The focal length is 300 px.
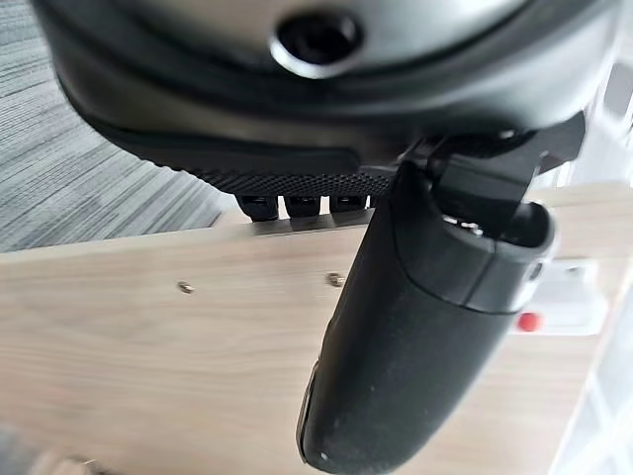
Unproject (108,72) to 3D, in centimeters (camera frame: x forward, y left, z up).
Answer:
(4.0, 3.0, 2.4)

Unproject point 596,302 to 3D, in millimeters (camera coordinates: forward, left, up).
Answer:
(121, -107, -21)

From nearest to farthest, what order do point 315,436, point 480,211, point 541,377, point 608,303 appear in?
point 480,211 < point 315,436 < point 608,303 < point 541,377

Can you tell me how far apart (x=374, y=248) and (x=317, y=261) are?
2.67 inches

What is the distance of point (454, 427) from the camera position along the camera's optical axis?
0.572 feet

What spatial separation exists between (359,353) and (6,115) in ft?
3.118

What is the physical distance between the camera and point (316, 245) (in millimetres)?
123

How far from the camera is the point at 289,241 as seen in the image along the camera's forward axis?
123mm

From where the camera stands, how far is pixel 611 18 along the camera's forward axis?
30 mm

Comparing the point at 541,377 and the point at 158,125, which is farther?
the point at 541,377

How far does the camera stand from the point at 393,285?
0.058 m

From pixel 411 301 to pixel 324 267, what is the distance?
0.245 ft

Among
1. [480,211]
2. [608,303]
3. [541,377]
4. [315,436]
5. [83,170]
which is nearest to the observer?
[480,211]

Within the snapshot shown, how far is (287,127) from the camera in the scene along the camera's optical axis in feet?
0.155

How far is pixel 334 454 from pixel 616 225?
120mm

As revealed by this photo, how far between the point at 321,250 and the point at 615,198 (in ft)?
0.345

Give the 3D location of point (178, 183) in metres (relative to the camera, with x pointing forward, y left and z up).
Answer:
(1.046, 0.528, 0.228)

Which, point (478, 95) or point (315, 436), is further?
point (315, 436)

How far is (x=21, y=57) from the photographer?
655 millimetres

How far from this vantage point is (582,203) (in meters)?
0.107

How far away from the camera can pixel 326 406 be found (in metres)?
0.073

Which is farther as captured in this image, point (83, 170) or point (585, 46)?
point (83, 170)

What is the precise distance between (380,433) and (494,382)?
4.68 inches
